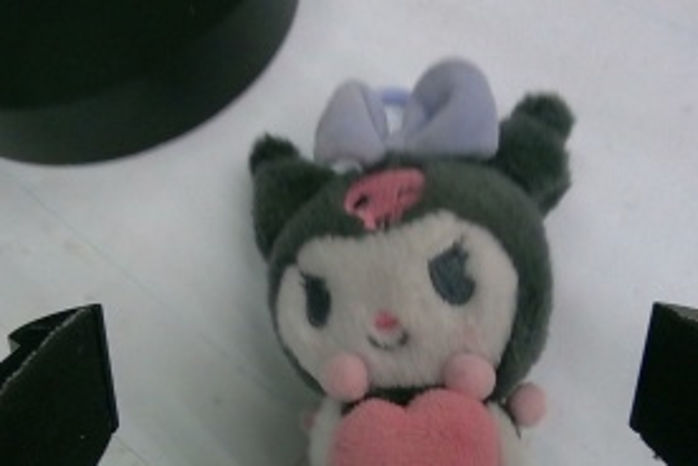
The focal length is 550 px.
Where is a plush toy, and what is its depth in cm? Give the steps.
Pixel: (400, 221)
Opposite edges: (279, 334), (544, 334)
Span in pixels = 544 - 279 = 265 px
True span ≈ 5.6 cm
Depth = focal length × true span / span in pixels = 550 × 5.6 / 265 = 11.6 cm
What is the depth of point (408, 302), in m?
0.105
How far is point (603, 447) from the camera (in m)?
0.141
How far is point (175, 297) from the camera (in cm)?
16.4
